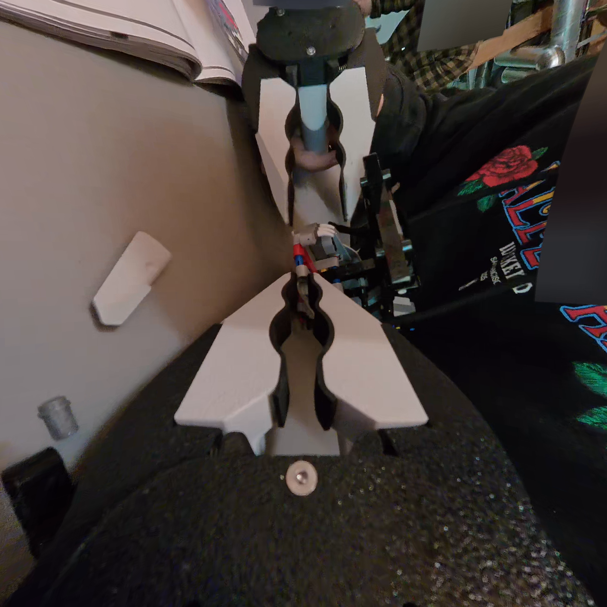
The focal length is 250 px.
**Question:** Report the depth value at the spot at pixel (33,139). Report lengths in centimetres.
**Answer:** 8 cm

**Question:** Distance of the spot at pixel (178,98) relative to the spot at pixel (49,37) in centimetres?
**Answer:** 6 cm

**Question:** Camera distance of the spot at pixel (49,37) in centimetres?
**Answer:** 9 cm

**Question:** Who's farther from the camera here, the spot at pixel (149,250) or the spot at pixel (178,98)?
**Answer:** the spot at pixel (178,98)

**Question:** Depth to the spot at pixel (193,282), please. Report lengths in centimetres.
**Answer:** 12 cm

